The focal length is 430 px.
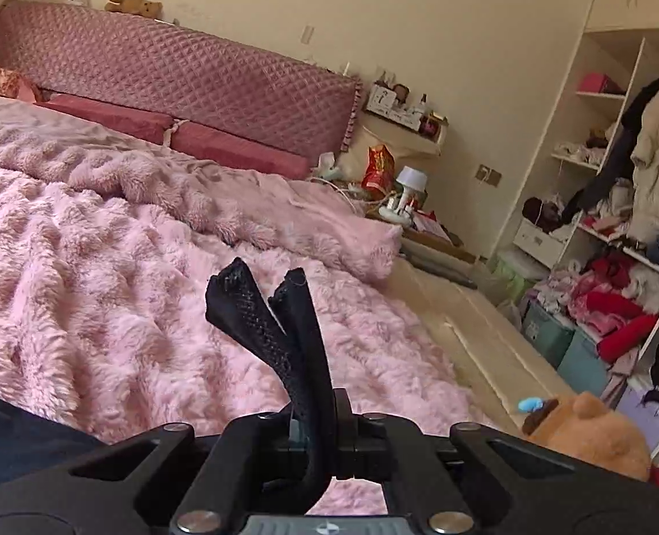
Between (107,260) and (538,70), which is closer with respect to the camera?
(107,260)

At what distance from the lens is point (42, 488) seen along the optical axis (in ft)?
0.19

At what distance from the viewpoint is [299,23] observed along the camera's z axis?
80.89 inches

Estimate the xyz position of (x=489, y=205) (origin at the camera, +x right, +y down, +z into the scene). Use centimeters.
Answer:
(100.4, -39.7, 256.7)

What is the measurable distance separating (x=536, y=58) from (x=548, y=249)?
1.20 meters

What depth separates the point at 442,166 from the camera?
2.44 m

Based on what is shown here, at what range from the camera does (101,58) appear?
1704mm

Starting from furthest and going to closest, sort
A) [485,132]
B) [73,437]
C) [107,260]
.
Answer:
[485,132]
[107,260]
[73,437]

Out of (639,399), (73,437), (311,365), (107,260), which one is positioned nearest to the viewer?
(311,365)

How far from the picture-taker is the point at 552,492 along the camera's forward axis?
61mm

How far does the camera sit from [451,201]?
8.260ft

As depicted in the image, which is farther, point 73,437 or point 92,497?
point 73,437

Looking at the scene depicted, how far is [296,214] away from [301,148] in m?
1.12

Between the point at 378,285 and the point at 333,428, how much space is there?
810mm

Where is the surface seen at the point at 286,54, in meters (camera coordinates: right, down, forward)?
(-0.227, -1.145, 2.110)

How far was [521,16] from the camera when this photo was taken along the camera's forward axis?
211.5 centimetres

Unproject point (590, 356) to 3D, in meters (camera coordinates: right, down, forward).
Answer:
(1.193, 0.387, 1.681)

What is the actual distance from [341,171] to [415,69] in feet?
2.70

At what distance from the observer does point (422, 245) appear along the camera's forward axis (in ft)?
4.82

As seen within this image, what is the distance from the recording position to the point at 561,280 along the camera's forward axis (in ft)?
6.87

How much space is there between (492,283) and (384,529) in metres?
2.52

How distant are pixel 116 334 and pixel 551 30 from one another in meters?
2.87

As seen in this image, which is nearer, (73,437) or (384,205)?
(73,437)
